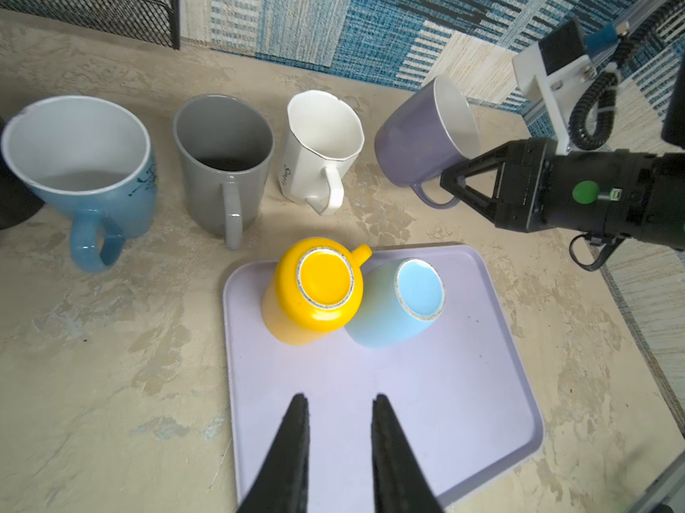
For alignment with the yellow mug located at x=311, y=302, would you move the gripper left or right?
Hmm, left.
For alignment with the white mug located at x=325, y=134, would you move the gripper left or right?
Hmm, left.
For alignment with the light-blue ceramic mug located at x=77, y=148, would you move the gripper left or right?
Hmm, left.
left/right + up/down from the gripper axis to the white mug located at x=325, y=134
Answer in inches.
The in-plane displacement from the gripper axis to the white mug located at x=325, y=134 amounts to 1.0 in left and 1.9 in up.
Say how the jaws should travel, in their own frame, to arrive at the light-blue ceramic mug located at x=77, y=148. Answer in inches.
You'd move 8.8 in left, 2.0 in up and 7.5 in forward.
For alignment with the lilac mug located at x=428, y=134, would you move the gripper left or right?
Hmm, right.
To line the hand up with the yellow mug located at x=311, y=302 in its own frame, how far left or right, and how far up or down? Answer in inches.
To line the gripper up with the yellow mug located at x=311, y=302 in its own frame, it should move 1.1 in left and 2.0 in down.
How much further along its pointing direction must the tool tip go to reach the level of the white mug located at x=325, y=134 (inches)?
11.8 in in the pointing direction.
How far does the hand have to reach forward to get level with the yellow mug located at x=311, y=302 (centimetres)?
12.6 cm forward.
